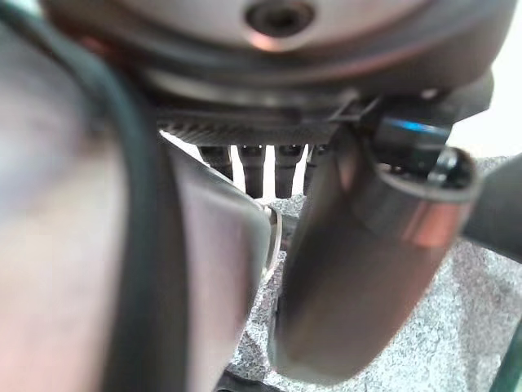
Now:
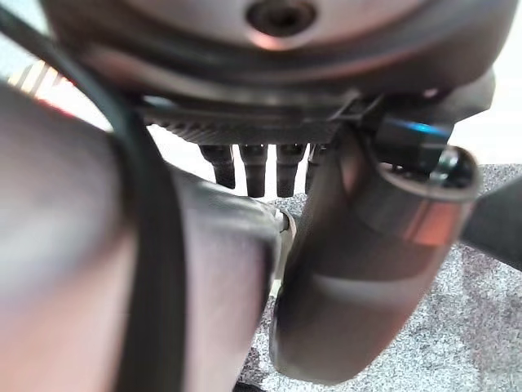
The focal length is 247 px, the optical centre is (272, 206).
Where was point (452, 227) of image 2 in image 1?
on the gripper
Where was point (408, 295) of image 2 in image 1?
on the gripper
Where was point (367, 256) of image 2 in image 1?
on the gripper
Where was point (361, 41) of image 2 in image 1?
on the gripper
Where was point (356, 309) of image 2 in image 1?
on the gripper
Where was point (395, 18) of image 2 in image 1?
on the gripper
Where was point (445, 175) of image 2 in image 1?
on the gripper
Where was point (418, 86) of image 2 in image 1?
on the gripper
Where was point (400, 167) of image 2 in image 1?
on the gripper
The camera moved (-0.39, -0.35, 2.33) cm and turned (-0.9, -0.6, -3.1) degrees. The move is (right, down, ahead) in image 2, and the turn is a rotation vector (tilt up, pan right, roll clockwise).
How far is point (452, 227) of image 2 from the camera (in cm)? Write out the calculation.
Same point in image 1: it moves with the camera, so can't triangulate
Depth ~ 5.2 cm
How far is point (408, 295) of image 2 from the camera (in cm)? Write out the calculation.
Same point in image 1: it moves with the camera, so can't triangulate
Depth ~ 6.2 cm
